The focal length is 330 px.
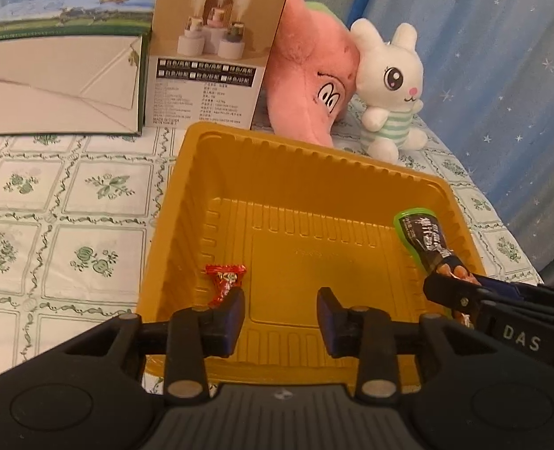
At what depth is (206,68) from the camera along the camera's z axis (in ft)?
1.054

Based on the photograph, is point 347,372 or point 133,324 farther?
point 347,372

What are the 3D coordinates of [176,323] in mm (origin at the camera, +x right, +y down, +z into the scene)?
(-29, 28, 89)

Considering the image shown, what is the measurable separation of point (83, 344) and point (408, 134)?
1.506 feet

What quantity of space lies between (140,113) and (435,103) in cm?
63.2

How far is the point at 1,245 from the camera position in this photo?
0.209 metres

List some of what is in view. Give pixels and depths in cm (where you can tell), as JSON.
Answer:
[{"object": "small red wrapped candy", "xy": [226, 278]}, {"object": "pink plush", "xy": [313, 75], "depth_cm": 36.2}, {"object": "orange plastic tray", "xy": [291, 155], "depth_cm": 28.6}, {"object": "tan product box", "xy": [214, 49], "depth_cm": 30.6}, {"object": "white bunny plush", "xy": [393, 89], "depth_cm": 35.7}, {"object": "white-and-green carton", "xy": [42, 80], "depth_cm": 25.6}]

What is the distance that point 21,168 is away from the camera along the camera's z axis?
0.867 ft

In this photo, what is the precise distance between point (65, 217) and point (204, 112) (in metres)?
0.196

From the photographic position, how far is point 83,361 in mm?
63

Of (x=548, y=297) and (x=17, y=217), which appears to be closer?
(x=548, y=297)

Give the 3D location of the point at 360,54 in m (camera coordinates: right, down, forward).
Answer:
(0.103, -0.210, 0.359)

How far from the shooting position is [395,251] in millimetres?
326

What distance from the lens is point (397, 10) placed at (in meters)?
0.458

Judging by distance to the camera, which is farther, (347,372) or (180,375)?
(347,372)

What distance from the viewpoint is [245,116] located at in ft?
1.239

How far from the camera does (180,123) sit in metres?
0.365

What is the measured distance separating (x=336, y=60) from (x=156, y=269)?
32.2 centimetres
